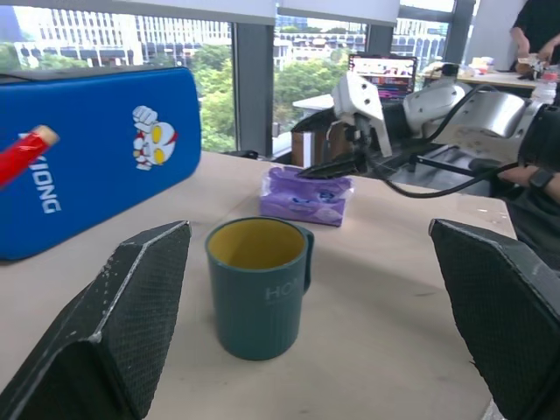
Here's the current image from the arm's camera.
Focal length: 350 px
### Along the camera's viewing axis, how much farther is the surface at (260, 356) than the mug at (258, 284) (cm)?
3.5 cm

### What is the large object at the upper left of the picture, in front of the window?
A blue case with a cartoon figure

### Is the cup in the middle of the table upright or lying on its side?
It is standing upright.

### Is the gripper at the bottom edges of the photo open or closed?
It is open

